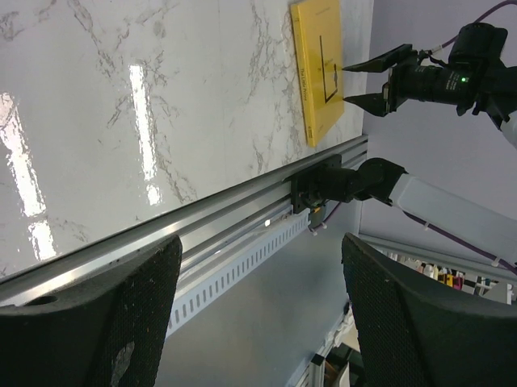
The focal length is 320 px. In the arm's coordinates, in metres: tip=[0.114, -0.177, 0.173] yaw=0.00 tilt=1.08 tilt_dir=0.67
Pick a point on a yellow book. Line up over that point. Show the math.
Yellow book: pixel (317, 20)
Where the gripper would land: (79, 183)
Offset right in the image: about 0.361 m
Offset up in the image: about 0.171 m
Image right, in the arm's axes = (cos(yaw), sin(yaw)) = (cos(0.00), sin(0.00)) = (1.000, 0.000)
Image up, in the arm's axes = (-sin(yaw), cos(yaw)) = (0.000, 1.000)
Move = offset right * image right + offset up * image up = 0.361 * (1.000, 0.000) + 0.171 * (0.000, 1.000) = (0.361, 0.171) m
Goal = tip + move = (0.114, -0.177) + (0.361, 0.171) = (0.475, -0.006) m
Length of the move = sqrt(0.361^2 + 0.171^2) = 0.399 m
Lined up before moving (within 0.02 m)? 0.399 >= 0.02, so no
